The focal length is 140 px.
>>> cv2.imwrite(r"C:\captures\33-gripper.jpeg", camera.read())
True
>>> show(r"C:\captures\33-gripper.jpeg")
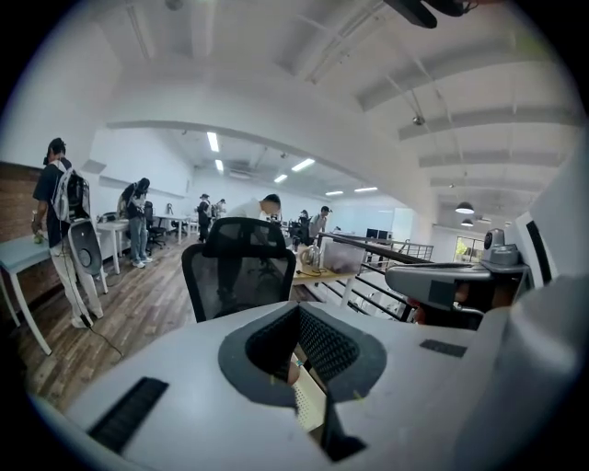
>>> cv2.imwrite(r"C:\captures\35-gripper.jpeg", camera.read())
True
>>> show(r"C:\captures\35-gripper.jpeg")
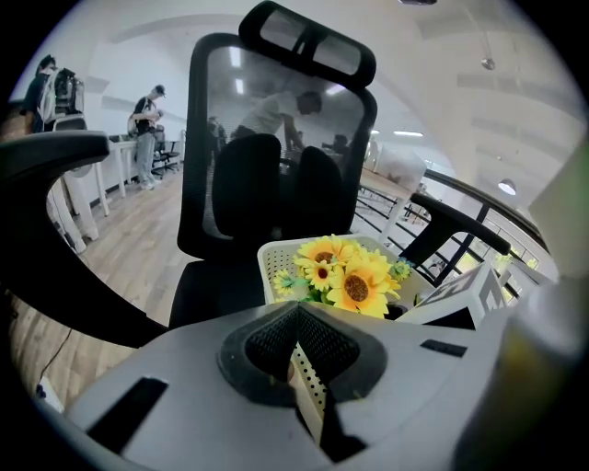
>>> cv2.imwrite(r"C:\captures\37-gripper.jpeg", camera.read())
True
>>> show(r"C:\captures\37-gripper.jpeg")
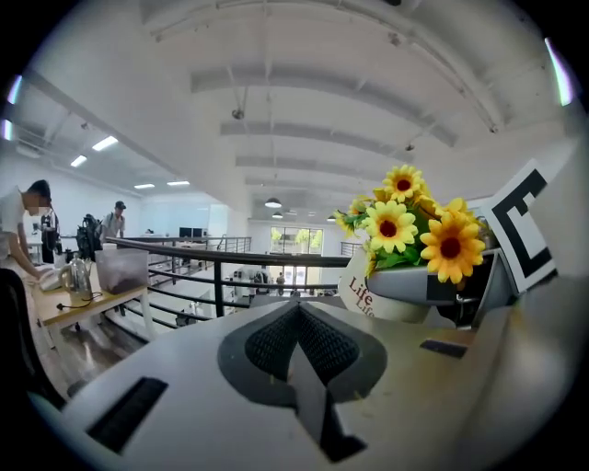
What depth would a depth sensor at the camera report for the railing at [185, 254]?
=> Approx. 3.1 ft.
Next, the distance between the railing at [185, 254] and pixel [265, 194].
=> Approx. 20.6 ft.
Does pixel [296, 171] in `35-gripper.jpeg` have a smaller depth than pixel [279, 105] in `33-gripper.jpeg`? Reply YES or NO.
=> YES.
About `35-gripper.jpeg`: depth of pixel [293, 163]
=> Approx. 1.0 ft.
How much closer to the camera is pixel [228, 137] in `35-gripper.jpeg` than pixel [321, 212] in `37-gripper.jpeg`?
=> 24.1 ft.
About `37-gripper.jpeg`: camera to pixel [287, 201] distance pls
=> Approx. 23.3 ft.
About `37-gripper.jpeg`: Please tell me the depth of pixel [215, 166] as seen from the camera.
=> Approx. 10.7 ft.
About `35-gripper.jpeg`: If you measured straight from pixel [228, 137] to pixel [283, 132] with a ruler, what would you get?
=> Approx. 0.4 ft.
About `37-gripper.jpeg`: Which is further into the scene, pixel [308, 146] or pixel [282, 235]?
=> Pixel [282, 235].
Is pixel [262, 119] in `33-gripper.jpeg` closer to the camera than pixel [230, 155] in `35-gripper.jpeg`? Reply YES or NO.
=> NO.
